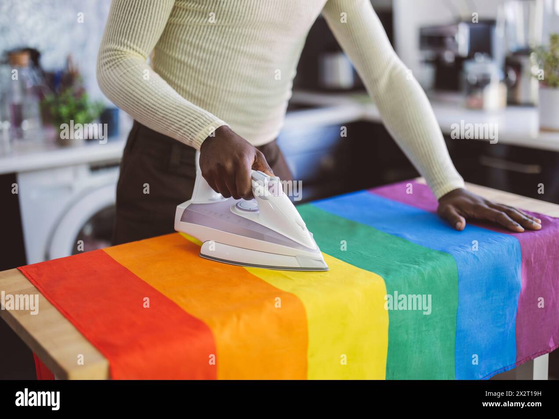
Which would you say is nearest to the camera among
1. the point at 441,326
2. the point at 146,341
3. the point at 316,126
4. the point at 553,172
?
the point at 146,341

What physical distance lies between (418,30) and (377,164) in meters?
0.87

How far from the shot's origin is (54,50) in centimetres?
241

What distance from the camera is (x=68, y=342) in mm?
796

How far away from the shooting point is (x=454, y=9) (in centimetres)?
308

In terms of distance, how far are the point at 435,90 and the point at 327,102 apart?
532 millimetres

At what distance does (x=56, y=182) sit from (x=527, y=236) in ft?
4.96

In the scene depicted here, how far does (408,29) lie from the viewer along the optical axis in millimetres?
3144

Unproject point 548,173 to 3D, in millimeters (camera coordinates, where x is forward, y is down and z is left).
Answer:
(2029, -120, -906)

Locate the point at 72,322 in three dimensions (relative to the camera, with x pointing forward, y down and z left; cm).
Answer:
(84, 16, 29)

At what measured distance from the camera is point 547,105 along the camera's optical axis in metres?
2.13

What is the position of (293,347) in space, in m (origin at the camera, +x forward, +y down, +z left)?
(0.87, 0.20, -0.02)

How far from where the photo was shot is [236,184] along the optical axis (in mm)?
957

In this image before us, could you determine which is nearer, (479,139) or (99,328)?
(99,328)

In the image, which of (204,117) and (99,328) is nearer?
(99,328)

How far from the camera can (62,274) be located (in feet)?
3.34

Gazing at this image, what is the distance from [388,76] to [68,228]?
1.24 m

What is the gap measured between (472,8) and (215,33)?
7.15 ft

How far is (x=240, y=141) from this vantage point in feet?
3.20

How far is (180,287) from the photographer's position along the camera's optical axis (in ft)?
3.11

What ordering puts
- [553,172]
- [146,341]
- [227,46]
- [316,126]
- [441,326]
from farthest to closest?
1. [316,126]
2. [553,172]
3. [227,46]
4. [441,326]
5. [146,341]

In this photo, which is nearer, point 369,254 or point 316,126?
point 369,254

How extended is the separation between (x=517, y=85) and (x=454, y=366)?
1.88m
